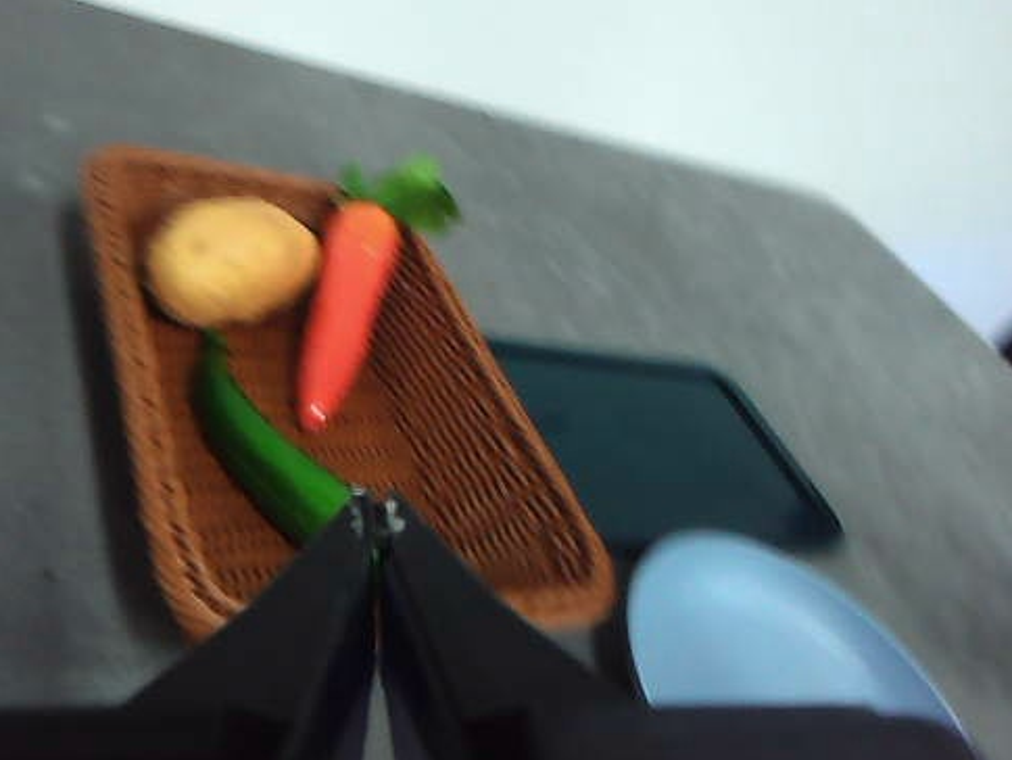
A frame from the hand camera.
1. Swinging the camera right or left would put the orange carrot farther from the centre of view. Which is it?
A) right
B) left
A)
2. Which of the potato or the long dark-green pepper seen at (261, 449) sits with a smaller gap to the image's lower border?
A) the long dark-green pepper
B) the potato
A)
